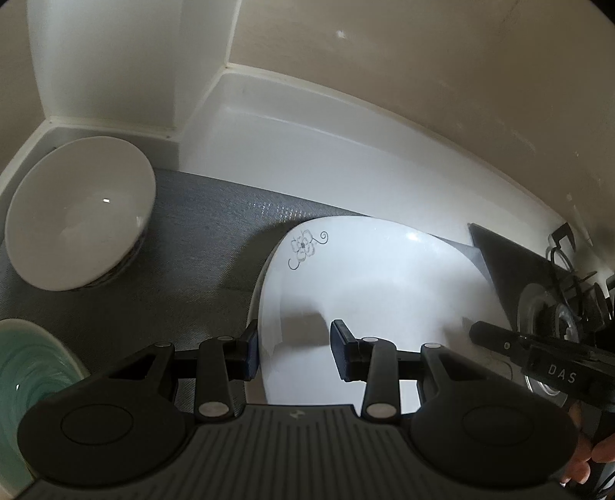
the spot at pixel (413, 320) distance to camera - 19.9 centimeters
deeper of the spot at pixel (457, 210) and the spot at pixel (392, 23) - the spot at pixel (457, 210)
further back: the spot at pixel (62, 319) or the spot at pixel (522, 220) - the spot at pixel (522, 220)
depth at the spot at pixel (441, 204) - 34.7 centimeters
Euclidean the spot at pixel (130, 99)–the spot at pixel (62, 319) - 17.5 centimeters
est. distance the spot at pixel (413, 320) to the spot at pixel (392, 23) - 29.6 centimeters
